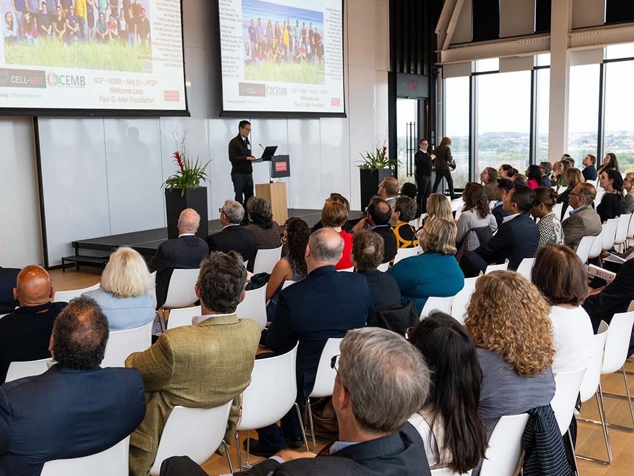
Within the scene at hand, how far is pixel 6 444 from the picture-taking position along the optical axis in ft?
7.29

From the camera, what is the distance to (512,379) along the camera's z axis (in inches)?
108

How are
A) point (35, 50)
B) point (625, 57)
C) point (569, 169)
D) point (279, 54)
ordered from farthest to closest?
1. point (625, 57)
2. point (279, 54)
3. point (569, 169)
4. point (35, 50)

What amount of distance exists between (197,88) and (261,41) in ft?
5.57

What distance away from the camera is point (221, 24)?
11.9 meters

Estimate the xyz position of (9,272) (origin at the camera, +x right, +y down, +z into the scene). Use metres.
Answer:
(-1.87, 0.21, 4.21)

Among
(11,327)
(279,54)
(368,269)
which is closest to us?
(11,327)

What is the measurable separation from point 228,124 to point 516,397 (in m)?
10.4

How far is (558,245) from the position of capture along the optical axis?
11.5 ft

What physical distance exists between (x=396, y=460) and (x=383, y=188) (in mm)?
6736

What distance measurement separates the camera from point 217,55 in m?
12.0

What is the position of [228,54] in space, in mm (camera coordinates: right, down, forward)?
(-1496, -3064, 12135)

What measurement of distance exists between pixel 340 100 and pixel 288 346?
11.8 metres

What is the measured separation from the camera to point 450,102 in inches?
786

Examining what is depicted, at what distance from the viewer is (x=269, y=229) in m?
6.81

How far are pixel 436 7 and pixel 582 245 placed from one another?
13.4m

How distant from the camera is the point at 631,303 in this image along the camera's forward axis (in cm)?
500

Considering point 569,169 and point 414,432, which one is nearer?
point 414,432

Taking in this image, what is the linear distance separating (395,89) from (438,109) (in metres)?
2.69

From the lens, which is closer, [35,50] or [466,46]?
[35,50]

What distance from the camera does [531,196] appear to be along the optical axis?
24.1 ft

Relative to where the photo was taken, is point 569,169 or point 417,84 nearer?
point 569,169

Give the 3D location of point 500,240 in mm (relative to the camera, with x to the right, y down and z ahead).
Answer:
(1558, 26, 6564)
